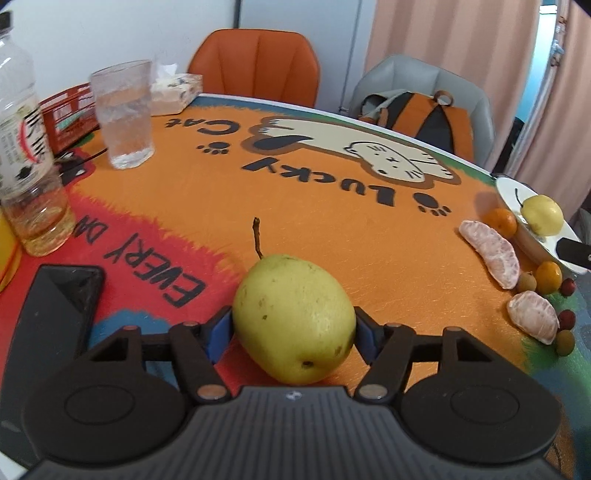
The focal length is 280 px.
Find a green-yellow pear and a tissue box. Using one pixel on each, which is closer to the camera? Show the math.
Green-yellow pear: pixel (292, 313), depth ≈ 11.6 cm
Tissue box: pixel (175, 92), depth ≈ 39.4 cm
Compare the depths: 11.6 < 39.4
Answer: green-yellow pear
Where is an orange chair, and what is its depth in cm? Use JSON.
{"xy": [258, 55], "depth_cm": 84.2}
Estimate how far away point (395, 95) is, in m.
0.701
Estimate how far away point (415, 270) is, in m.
0.226
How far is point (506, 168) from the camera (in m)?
1.283
